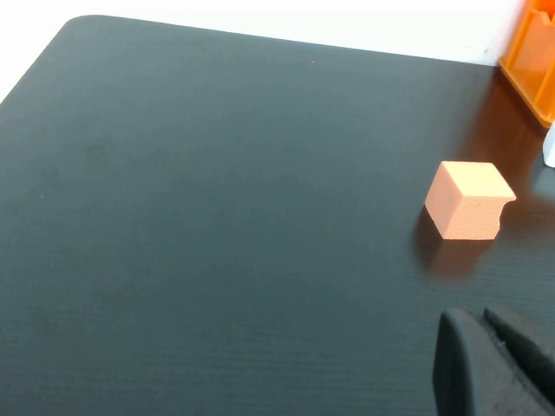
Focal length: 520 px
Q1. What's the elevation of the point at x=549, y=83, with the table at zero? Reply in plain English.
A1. It's 32 millimeters up.

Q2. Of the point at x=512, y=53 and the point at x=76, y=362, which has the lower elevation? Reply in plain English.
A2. It's the point at x=76, y=362.

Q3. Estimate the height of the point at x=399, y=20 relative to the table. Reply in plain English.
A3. Its height is 34 millimeters.

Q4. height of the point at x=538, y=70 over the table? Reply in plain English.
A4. Its height is 31 millimeters.

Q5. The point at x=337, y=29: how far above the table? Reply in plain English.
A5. It's 17 millimeters up.

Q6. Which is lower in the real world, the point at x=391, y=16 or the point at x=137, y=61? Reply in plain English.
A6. It's the point at x=137, y=61.

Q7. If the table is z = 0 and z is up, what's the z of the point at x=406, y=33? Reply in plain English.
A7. Its height is 21 millimeters.

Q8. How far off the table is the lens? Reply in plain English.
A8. The camera is at 216 millimeters.

